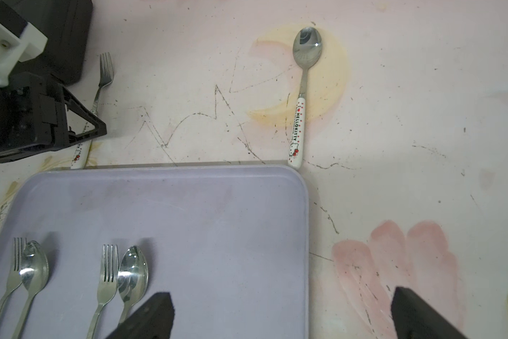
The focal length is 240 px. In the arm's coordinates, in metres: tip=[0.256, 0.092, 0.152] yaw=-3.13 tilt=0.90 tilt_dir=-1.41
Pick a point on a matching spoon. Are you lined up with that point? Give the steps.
Matching spoon: pixel (301, 97)
Spot straight below the gripper: (308, 291)
Offset right in the picture ≈ 0.001 m
Offset up in the picture ≈ 0.192 m
Picture right, in the arm's axes = (cos(yaw), sin(yaw)) = (cos(-3.13), sin(-3.13)) = (-1.000, -0.012)
Picture up, in the arm's axes = (-sin(yaw), cos(yaw)) = (0.012, -1.000)
Move = offset right · picture right + offset up · picture up = 0.001 · (-1.000, -0.012) + 0.192 · (0.012, -1.000) = (0.001, -0.192) m
New position = tip + move = (0.256, 0.092) + (0.001, -0.192) = (0.257, -0.100) m
Length of the move = √(0.001² + (-0.192)²) = 0.192 m
Lined up (within 0.02 m)? 0.192 ≥ 0.02, so no
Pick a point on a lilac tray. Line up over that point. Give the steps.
Lilac tray: pixel (229, 234)
Spot straight below the gripper: (308, 291)
Offset right in the picture ≈ -0.080 m
Offset up in the picture ≈ 0.049 m
Picture right, in the arm's axes = (cos(yaw), sin(yaw)) = (cos(-3.13), sin(-3.13)) = (-1.000, -0.012)
Picture up, in the arm's axes = (-sin(yaw), cos(yaw)) = (0.012, -1.000)
Move = offset right · picture right + offset up · picture up = -0.080 · (-1.000, -0.012) + 0.049 · (0.012, -1.000) = (0.081, -0.048) m
New position = tip + move = (0.256, 0.092) + (0.081, -0.048) = (0.337, 0.044) m
Length of the move = √(0.081² + (-0.048)²) = 0.094 m
Already lined up (within 0.02 m)? 0.094 ≥ 0.02, so no
